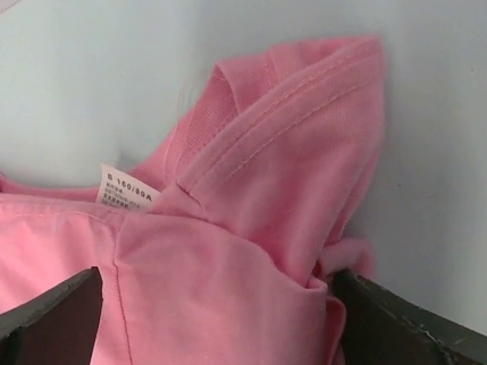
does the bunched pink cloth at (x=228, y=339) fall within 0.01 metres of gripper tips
No

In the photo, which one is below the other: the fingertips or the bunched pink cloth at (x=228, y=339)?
The bunched pink cloth at (x=228, y=339)

